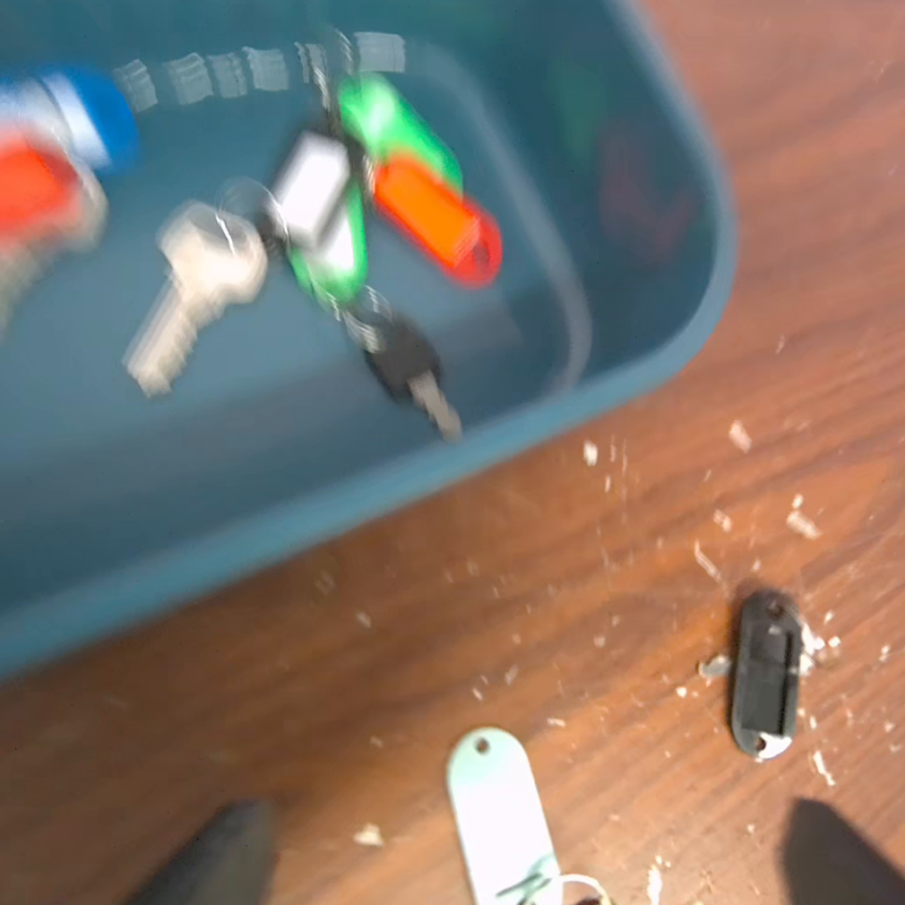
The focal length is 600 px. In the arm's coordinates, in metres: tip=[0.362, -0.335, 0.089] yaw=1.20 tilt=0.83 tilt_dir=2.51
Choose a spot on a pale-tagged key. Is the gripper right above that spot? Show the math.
Pale-tagged key: at (504, 827)
Where the gripper would land: (438, 759)
Error right in the picture ~ 0.018 m
Error up in the picture ~ -0.016 m
Picture right, in the arm's axes = (cos(yaw), sin(yaw)) = (cos(1.20), sin(1.20)) = (0.362, 0.932)
Picture up, in the arm's axes = (-sin(yaw), cos(yaw)) = (-0.932, 0.362)
Move = error right * picture right + error up * picture up = 0.018 * (0.362, 0.932) + (-0.016) * (-0.932, 0.362) = (0.021, 0.011) m
Goal = tip + move = (0.362, -0.335) + (0.021, 0.011) = (0.383, -0.324) m
Length of the move = sqrt(0.021**2 + 0.011**2) = 0.024 m
Lined up (within 0.02 m)? 0.024 >= 0.02, so no
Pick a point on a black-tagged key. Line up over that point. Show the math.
Black-tagged key: at (764, 673)
Where the gripper would land: (438, 759)
Error right in the picture ~ 0.103 m
Error up in the picture ~ 0.021 m
Picture right, in the arm's axes = (cos(yaw), sin(yaw)) = (cos(1.20), sin(1.20)) = (0.362, 0.932)
Picture up, in the arm's axes = (-sin(yaw), cos(yaw)) = (-0.932, 0.362)
Move = error right * picture right + error up * picture up = 0.103 * (0.362, 0.932) + 0.021 * (-0.932, 0.362) = (0.018, 0.104) m
Goal = tip + move = (0.362, -0.335) + (0.018, 0.104) = (0.380, -0.231) m
Length of the move = sqrt(0.018**2 + 0.104**2) = 0.106 m
Lined up already (within 0.02 m)? 0.106 >= 0.02, so no
